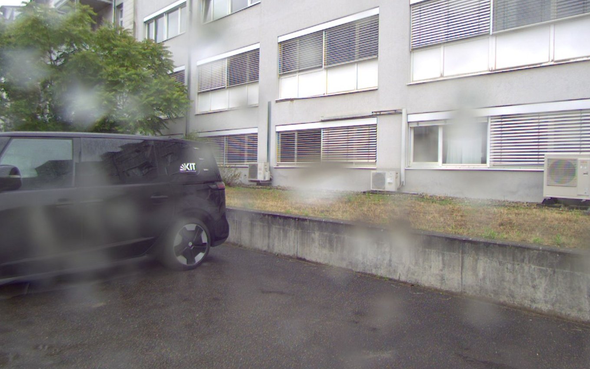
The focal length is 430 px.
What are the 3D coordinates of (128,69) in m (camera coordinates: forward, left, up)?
(15.41, 6.08, 4.03)

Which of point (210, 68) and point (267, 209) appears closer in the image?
point (267, 209)

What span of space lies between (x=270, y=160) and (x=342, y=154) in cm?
320

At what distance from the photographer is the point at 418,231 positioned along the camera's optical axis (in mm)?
5512

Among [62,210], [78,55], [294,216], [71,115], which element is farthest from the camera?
[71,115]

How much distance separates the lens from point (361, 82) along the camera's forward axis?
502 inches

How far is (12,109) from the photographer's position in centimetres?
1490

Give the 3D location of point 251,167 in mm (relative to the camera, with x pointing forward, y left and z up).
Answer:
(15348, 1546, 604)

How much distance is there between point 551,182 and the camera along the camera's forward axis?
8.88 metres

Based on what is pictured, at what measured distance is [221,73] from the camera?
17610 mm

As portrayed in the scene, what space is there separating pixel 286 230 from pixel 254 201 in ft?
6.02

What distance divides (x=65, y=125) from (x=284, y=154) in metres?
8.93

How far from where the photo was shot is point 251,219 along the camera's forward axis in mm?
7715

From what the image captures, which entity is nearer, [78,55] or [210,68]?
[78,55]

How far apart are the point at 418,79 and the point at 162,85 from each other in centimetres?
961

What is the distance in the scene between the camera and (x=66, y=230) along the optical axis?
16.2 ft

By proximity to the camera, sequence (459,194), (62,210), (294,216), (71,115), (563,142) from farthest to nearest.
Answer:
(71,115) > (459,194) > (563,142) > (294,216) > (62,210)

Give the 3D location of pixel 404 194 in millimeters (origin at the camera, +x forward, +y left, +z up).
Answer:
(10592, -2675, -235)

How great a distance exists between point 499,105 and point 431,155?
3.42 metres

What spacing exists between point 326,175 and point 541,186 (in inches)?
245

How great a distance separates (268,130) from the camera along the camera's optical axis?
50.4 feet

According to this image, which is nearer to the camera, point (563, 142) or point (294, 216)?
point (294, 216)

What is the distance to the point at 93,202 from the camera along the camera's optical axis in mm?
5250
